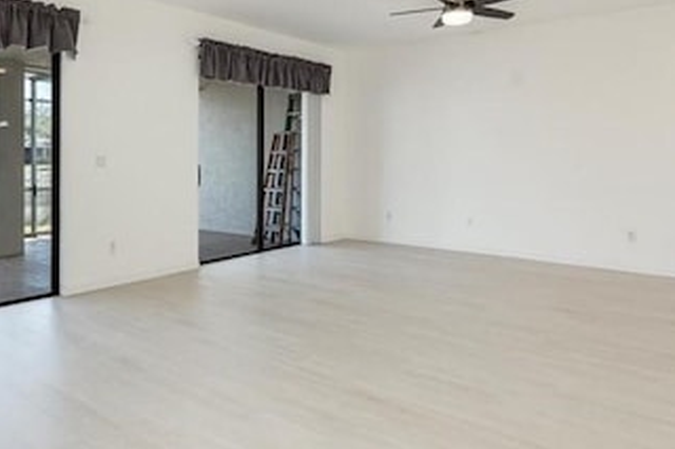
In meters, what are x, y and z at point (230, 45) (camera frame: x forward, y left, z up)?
(5.86, 1.19, 2.00)

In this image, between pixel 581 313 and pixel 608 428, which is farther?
pixel 581 313

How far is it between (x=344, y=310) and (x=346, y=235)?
12.5 ft

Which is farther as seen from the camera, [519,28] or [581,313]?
[519,28]

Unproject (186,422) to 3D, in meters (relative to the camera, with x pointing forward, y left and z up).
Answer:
(2.61, 0.72, -0.91)

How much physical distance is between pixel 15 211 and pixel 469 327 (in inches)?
196

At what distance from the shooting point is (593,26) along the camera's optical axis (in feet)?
21.1

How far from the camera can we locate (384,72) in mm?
7816

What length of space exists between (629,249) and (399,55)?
11.5ft

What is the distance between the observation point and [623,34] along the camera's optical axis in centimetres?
630

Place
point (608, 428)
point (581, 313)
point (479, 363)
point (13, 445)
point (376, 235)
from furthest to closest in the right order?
point (376, 235) > point (581, 313) > point (479, 363) > point (608, 428) > point (13, 445)

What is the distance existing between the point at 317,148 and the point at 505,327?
4.06 meters

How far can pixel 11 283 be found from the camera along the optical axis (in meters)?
4.80

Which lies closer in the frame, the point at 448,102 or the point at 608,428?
the point at 608,428

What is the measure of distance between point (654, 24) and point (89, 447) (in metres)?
6.44

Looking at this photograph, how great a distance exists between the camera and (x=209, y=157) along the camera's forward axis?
8668 millimetres

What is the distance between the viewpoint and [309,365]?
3.43 metres

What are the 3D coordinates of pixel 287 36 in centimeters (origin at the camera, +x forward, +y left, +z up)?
(689, 65, 242)

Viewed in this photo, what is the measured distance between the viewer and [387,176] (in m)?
7.98

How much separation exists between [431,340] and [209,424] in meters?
1.84

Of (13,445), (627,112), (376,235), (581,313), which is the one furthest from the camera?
(376,235)

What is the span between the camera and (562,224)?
6873 mm

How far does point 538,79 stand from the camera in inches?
267
